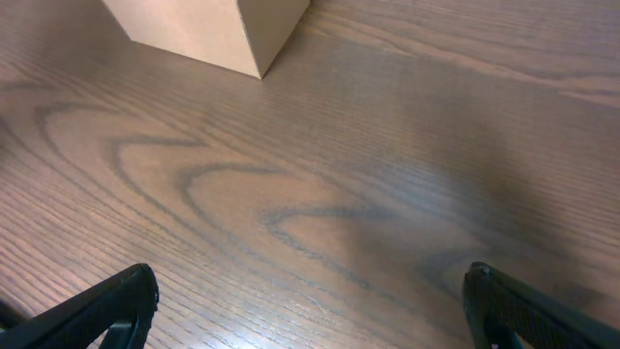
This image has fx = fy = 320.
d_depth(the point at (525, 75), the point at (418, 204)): 1.8 in
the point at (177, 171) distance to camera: 12.1 in
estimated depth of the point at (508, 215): 10.3 in
